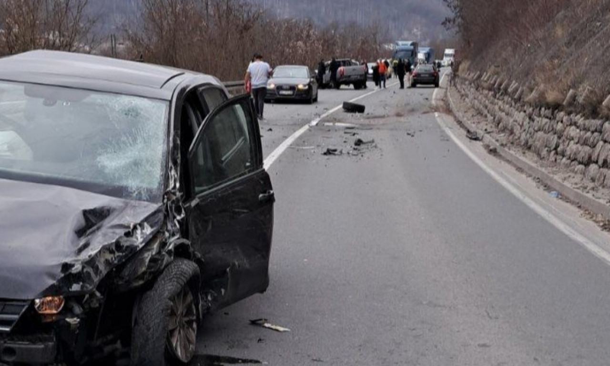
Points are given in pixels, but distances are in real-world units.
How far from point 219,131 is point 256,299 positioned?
1.69 metres

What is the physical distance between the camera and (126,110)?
567 centimetres

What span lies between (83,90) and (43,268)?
194cm

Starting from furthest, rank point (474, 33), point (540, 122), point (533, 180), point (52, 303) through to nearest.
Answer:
1. point (474, 33)
2. point (540, 122)
3. point (533, 180)
4. point (52, 303)

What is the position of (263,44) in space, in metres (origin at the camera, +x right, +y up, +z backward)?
(-2.41, 8.10, -54.69)

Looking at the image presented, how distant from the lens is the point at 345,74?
184ft

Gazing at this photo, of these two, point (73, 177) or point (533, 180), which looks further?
point (533, 180)

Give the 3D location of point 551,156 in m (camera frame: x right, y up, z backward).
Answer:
(4.54, 0.49, -17.20)

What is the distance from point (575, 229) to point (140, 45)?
92.7 ft

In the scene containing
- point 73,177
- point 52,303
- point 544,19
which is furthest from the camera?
point 544,19

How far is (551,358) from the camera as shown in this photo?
19.5ft

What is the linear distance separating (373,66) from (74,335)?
63.0 m

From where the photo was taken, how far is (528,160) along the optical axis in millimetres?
17859

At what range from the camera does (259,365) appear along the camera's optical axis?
5.57m

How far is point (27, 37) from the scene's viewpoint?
22.9m

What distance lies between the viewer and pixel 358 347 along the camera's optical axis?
6031 millimetres

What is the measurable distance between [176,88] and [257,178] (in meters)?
0.96

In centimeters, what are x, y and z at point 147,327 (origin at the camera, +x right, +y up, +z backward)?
(-77, -71, -457)

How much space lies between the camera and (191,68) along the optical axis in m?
37.3

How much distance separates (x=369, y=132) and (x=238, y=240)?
61.2ft

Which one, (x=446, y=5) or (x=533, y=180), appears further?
(x=446, y=5)

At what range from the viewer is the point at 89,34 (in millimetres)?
25516

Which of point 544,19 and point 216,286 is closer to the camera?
point 216,286
